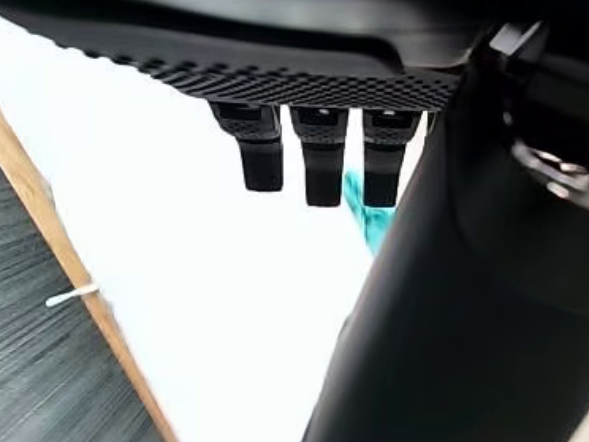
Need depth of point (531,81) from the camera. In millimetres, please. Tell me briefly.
Point (531,81) is at a depth of 57 millimetres.

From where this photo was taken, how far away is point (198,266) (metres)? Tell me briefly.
Looking through the camera, point (198,266) is about 0.610 metres away.

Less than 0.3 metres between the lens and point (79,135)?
No.

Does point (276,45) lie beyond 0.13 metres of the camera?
No.

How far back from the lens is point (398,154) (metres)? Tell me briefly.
Point (398,154) is at a depth of 0.174 metres.

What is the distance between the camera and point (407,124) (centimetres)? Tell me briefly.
The distance between the lens and point (407,124) is 15.4 centimetres.

